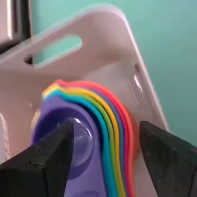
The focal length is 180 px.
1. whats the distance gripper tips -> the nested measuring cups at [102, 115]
approximately 1.1 centimetres
